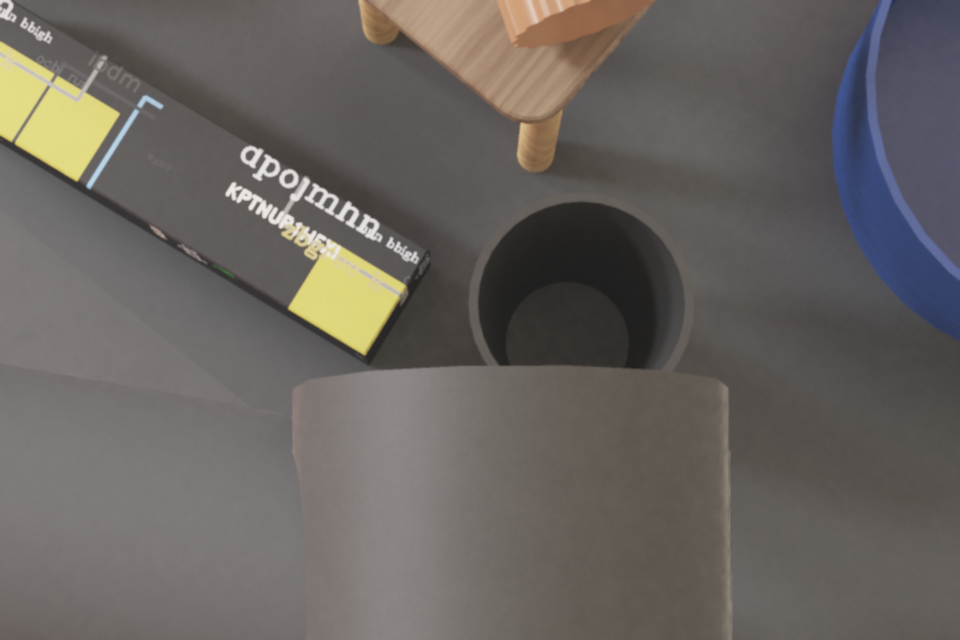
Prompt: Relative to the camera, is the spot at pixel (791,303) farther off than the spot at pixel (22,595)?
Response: yes

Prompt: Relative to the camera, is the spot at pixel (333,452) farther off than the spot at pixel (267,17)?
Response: no

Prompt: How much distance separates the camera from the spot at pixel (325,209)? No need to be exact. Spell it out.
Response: eighty-nine centimetres

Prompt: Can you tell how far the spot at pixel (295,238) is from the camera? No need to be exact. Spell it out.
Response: eighty-nine centimetres

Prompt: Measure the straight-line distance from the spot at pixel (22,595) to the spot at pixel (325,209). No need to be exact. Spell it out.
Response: forty-seven centimetres

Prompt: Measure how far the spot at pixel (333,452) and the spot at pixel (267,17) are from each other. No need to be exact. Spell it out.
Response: fifty-six centimetres

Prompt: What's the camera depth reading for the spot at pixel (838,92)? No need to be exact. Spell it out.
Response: ninety-four centimetres

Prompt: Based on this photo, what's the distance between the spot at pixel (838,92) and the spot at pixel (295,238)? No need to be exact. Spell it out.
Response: twenty-one centimetres

